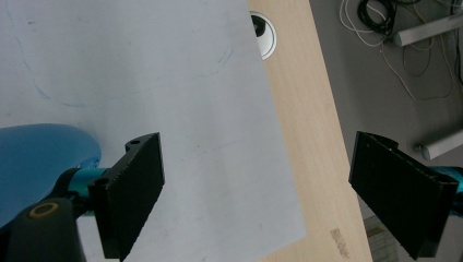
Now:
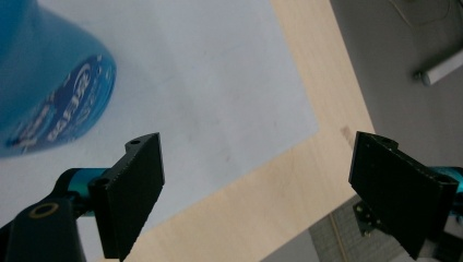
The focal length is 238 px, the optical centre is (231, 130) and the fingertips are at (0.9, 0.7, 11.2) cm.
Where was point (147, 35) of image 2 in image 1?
[142, 124]
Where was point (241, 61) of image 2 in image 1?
[235, 157]
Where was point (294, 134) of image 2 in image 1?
[279, 238]
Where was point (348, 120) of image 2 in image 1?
[340, 222]
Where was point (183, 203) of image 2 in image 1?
out of view
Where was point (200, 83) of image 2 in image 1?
[188, 177]
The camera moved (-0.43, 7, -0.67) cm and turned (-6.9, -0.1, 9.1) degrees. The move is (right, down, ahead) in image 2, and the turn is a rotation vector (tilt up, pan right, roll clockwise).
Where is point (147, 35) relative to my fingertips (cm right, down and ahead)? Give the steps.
Match in image 1: (142, 124)
Lens distortion: small
With the camera's turn undone = (142, 124) rotated by (6.9, 0.1, -9.1) degrees = (140, 110)
Shift in y = 110 - 35 = 75 px
Pixels from centre = 110 - 130 = -20 px
Depth = (focal length · move down - pixels from centre · move ahead) / shift = (238 · 7 - (-20) · (-0.67)) / 75 = (1666 - 13.4) / 75 = 1652.6 / 75 = 22.0 cm
Right of the camera = (x - centre x) · depth / focal length = (147 - 231) · 22.0 / 238 = -7.8 cm
Down from the camera = (y - centre y) · depth / focal length = (35 - 130) · 22.0 / 238 = -8.8 cm
From the fingertips = (right, down, depth) - fingertips = (-7.8, -8.8, 22.0) - (0.9, 0.7, 11.2) = (-8.7, -9.5, 10.8) cm
Between the fingers? no
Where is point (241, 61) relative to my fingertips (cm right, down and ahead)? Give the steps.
Match in image 1: (235, 157)
Lens distortion: small
With the camera's turn undone = (235, 157) rotated by (6.9, 0.1, -9.1) degrees = (237, 127)
Shift in y = 127 - 61 = 66 px
Pixels from centre = 127 - 130 = -3 px
Depth = (focal length · move down - pixels from centre · move ahead) / shift = (238 · 7 - (-3) · (-0.67)) / 66 = (1666 - 2.01) / 66 = 1663.99 / 66 = 25.2 cm
Right of the camera = (x - centre x) · depth / focal length = (241 - 231) · 25.2 / 238 = 1.1 cm
Down from the camera = (y - centre y) · depth / focal length = (61 - 130) · 25.2 / 238 = -7.3 cm
From the fingertips = (right, down, depth) - fingertips = (1.1, -7.3, 25.2) - (0.9, 0.7, 11.2) = (0.2, -8.0, 14.0) cm
Between the fingers? no
